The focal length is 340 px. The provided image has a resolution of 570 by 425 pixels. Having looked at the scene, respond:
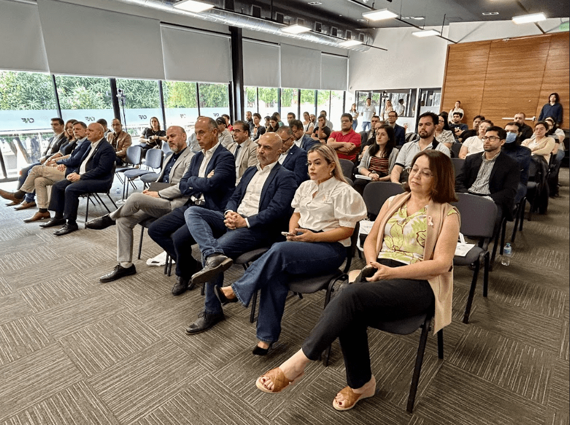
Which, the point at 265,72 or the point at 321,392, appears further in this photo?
the point at 265,72

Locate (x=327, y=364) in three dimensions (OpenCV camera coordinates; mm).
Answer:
(256, 909, 2020)

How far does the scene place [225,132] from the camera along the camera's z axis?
494 cm

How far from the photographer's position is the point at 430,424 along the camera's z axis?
1.62 m

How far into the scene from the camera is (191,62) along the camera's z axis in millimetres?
9047

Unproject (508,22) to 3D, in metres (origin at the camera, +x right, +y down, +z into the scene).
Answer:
(6.48, -5.51, 9.78)

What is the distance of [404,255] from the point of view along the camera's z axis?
1.78 m

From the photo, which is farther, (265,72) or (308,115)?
(265,72)

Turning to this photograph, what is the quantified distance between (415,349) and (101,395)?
1.87 m

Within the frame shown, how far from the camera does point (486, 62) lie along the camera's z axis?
10.0 meters

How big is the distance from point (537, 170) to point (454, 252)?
387 centimetres

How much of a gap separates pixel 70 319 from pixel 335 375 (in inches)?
77.6

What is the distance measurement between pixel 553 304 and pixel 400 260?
1772mm

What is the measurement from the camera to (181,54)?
28.8ft

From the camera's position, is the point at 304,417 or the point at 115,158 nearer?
the point at 304,417

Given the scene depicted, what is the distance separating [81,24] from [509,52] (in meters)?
11.0

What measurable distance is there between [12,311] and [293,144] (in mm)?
2990

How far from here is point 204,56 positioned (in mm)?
9281

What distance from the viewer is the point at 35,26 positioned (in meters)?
6.41

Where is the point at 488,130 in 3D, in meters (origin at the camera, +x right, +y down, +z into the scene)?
(1.96, -0.78, 3.24)

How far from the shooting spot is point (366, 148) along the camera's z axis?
451 centimetres

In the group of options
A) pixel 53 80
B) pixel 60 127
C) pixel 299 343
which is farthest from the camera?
pixel 53 80

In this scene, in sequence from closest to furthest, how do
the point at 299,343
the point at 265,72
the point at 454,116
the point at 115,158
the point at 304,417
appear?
the point at 304,417 → the point at 299,343 → the point at 115,158 → the point at 454,116 → the point at 265,72
